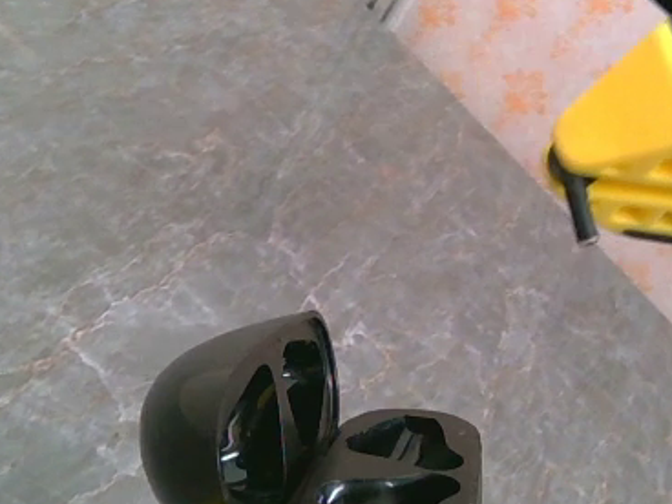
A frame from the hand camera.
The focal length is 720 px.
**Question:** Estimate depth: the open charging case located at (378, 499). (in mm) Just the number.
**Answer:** 82

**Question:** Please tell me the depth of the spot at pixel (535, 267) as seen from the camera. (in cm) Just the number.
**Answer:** 57

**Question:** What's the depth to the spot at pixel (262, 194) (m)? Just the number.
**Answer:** 0.45

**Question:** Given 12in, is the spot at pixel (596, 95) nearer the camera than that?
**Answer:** yep

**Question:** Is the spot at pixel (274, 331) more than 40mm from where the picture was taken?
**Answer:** yep

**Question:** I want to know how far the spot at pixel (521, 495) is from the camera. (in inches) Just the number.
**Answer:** 15

